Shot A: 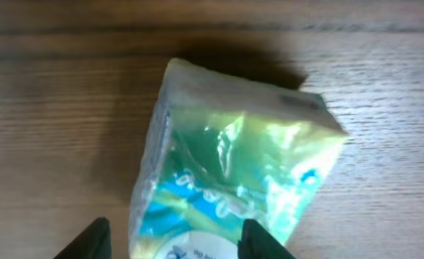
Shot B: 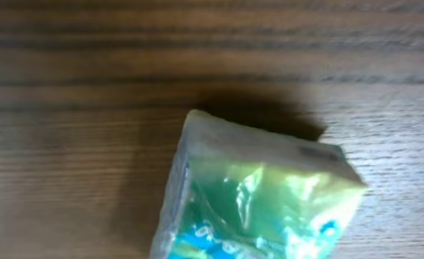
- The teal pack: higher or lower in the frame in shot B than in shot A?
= lower
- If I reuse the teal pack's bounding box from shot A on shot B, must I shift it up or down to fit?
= down
